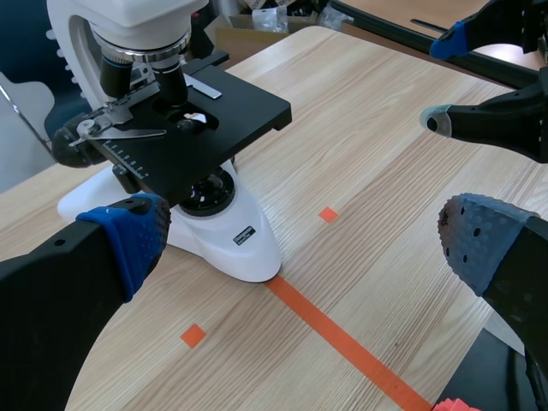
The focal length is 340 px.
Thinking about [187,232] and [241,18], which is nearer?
[187,232]

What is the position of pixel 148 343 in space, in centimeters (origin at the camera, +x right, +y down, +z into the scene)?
(-13.3, 13.7, 34.5)

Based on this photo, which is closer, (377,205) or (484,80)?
(377,205)

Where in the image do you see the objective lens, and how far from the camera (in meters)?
(173, 88), 0.262 meters

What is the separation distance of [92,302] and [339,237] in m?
0.350

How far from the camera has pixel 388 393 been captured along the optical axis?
30.1cm

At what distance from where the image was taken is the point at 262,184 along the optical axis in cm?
47.3

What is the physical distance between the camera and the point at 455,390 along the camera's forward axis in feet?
0.981

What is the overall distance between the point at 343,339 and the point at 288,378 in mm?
66

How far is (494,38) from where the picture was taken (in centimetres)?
30.0

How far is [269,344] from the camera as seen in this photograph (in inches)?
13.24

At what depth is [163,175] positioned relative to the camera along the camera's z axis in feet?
0.804

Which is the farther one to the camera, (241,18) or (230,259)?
(241,18)

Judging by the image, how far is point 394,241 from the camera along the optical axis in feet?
1.312

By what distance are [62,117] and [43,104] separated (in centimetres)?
6.6

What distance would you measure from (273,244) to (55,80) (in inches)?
43.00

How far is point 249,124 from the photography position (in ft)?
0.901

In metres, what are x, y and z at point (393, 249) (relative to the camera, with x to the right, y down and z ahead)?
(0.136, 0.045, 0.393)
